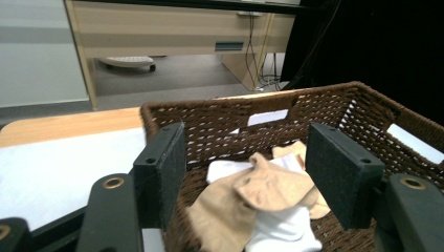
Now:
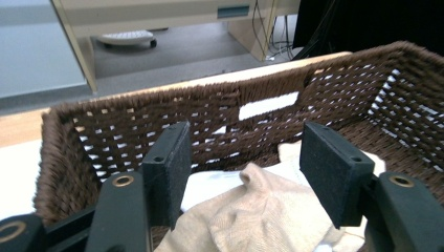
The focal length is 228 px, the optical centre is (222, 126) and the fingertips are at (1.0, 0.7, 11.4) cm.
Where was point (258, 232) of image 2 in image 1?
[264, 187]
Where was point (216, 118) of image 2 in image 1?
[233, 122]
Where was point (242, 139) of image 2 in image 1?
[249, 139]
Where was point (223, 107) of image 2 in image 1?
[239, 115]
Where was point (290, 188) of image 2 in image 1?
[282, 170]
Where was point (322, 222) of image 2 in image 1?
[302, 188]
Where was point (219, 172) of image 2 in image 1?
[231, 162]
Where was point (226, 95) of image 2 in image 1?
[242, 106]
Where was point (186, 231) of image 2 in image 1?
[213, 193]
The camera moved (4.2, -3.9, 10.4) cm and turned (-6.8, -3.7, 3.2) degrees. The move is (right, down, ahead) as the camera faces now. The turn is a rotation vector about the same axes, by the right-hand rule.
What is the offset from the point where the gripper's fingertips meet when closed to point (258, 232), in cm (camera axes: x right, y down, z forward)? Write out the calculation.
Match in image 1: (264, 187)
Lens distortion: small
Corrected for the turn = (264, 187) rotated by (6.8, 3.7, -3.2) degrees = (281, 157)
Parallax in y = 157 − 232 = -75 px
Pixels from centre = 157 − 126 = 31 px
Depth = (focal length × move down − pixels from centre × move ahead) ÷ parallax = (228 × (-3.9) − 31 × 10.4) ÷ (-75) = (-889.2 − 322.4) ÷ (-75) = -1211.6 ÷ (-75) = 16.2 cm
Right of the camera = (x − centre x) × depth ÷ focal length = (258 − 222) × 16.2 ÷ 228 = 2.6 cm
Down from the camera = (y − centre y) × depth ÷ focal length = (232 − 126) × 16.2 ÷ 228 = 7.5 cm
Offset = (right, down, depth) − fingertips = (2.6, 7.5, 16.2) − (1.0, 0.7, 11.4) = (1.6, 6.8, 4.8) cm
Would the fingertips close on that exact spot? no
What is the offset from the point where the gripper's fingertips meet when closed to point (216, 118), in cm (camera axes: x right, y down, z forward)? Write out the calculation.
Match in image 1: (233, 122)
Lens distortion: small
Corrected for the turn = (233, 122) rotated by (6.8, 3.7, -3.2) degrees = (247, 94)
Parallax in x = 247 − 216 = 31 px
Pixels from centre = 247 − 222 = 25 px
Depth = (focal length × move right − pixels from centre × move ahead) ÷ parallax = (228 × 4.2 − 25 × 10.4) ÷ 31 = (957.6 − 260) ÷ 31 = 697.6 ÷ 31 = 22.5 cm
Right of the camera = (x − centre x) × depth ÷ focal length = (216 − 222) × 22.5 ÷ 228 = -0.6 cm
Down from the camera = (y − centre y) × depth ÷ focal length = (118 − 126) × 22.5 ÷ 228 = -0.8 cm
Offset = (right, down, depth) − fingertips = (-0.6, -0.8, 22.5) − (1.0, 0.7, 11.4) = (-1.6, -1.5, 11.1) cm
Would the fingertips close on that exact spot? no
